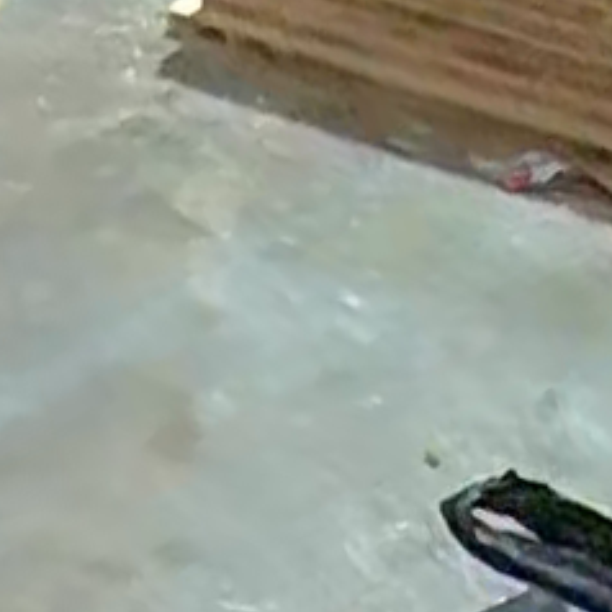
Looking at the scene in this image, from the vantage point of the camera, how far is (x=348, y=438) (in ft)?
2.810

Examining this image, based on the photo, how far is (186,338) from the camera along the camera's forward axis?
90.6 centimetres

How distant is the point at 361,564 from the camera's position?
30.44 inches

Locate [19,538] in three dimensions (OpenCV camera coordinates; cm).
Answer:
(-14.6, 11.8, 78.6)

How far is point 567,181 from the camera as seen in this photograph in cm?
101.2

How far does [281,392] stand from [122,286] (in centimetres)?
13.2

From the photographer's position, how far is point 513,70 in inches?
40.28

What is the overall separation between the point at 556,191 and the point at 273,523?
33.5 centimetres

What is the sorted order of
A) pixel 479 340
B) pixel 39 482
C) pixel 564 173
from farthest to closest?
pixel 564 173 → pixel 479 340 → pixel 39 482

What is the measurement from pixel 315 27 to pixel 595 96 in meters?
0.205

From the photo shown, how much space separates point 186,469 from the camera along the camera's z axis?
2.734ft

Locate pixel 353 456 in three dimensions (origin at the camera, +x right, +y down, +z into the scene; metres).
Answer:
(0.026, 0.083, 0.846)

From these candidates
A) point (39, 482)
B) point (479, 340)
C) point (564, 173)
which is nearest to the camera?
point (39, 482)

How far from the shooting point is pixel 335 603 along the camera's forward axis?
76.6 cm

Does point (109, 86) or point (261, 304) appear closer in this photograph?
point (261, 304)

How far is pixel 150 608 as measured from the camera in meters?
0.749

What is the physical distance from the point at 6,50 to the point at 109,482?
44.2 cm

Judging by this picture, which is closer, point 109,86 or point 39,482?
point 39,482

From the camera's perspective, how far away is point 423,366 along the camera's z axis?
2.986 feet

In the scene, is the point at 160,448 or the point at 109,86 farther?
the point at 109,86

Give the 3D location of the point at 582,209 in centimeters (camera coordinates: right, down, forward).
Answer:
(18.3, -6.4, 100.6)

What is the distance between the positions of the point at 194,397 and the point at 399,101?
11.58 inches

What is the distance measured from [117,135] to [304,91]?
134 mm
